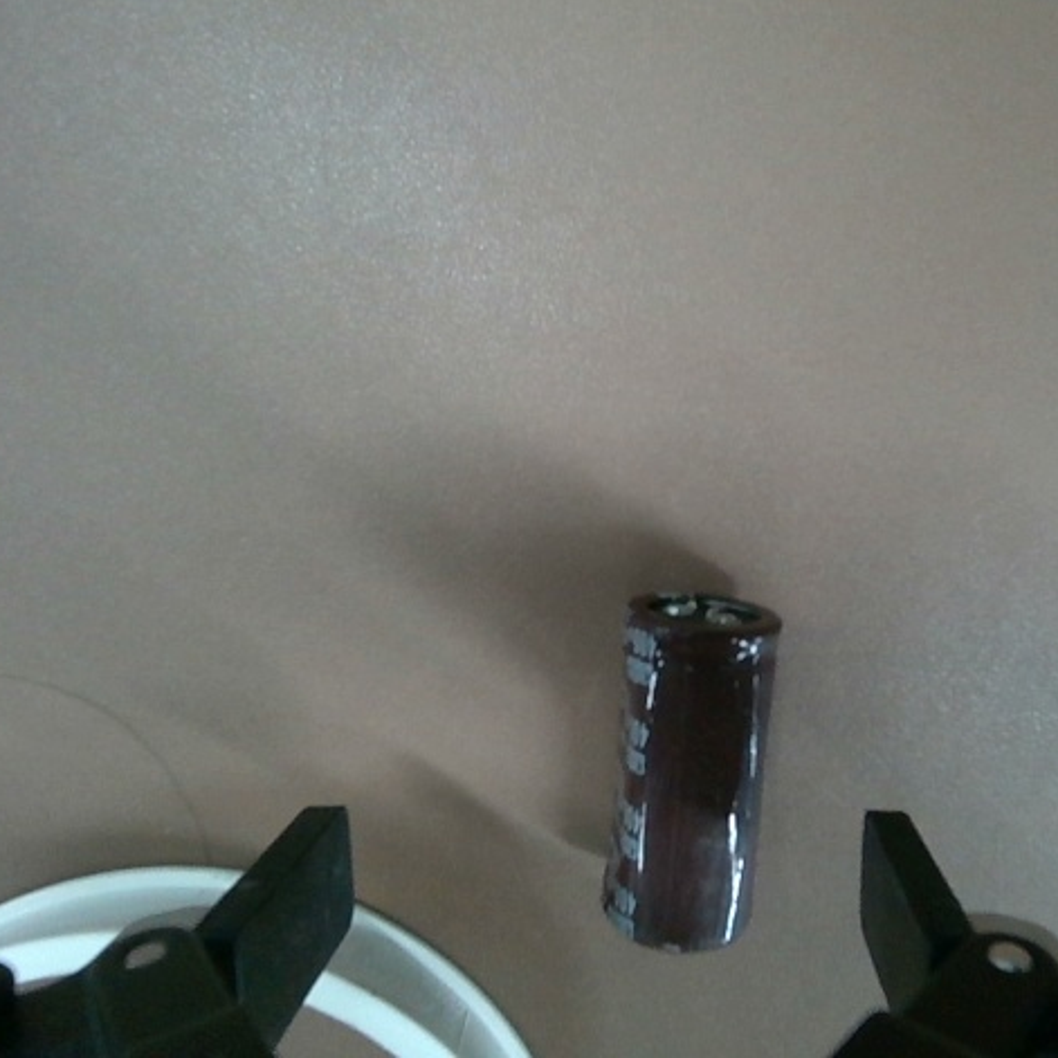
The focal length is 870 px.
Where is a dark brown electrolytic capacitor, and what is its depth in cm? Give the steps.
Pixel: (701, 652)
Opposite edges: (624, 765), (760, 780)
Span in pixels = √((760 - 624)² + (780 - 765)²) = 137 px
True span ≈ 2.5 cm
Depth = focal length × true span / span in pixels = 870 × 2.5 / 137 = 15.9 cm
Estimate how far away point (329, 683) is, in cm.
17.7
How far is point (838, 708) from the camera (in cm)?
18.4
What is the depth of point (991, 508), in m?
0.179
